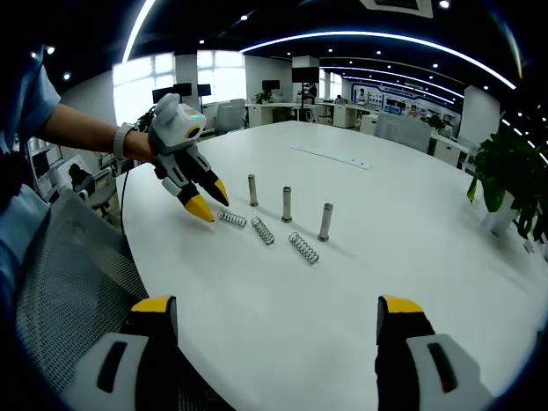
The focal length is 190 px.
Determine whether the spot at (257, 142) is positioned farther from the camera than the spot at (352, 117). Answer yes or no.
No.

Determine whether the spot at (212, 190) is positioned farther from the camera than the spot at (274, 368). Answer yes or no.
Yes.

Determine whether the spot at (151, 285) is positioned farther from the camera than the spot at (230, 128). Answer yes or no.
No.

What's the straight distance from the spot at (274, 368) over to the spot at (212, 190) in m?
0.272 metres.

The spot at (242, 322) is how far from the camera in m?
0.165 metres.

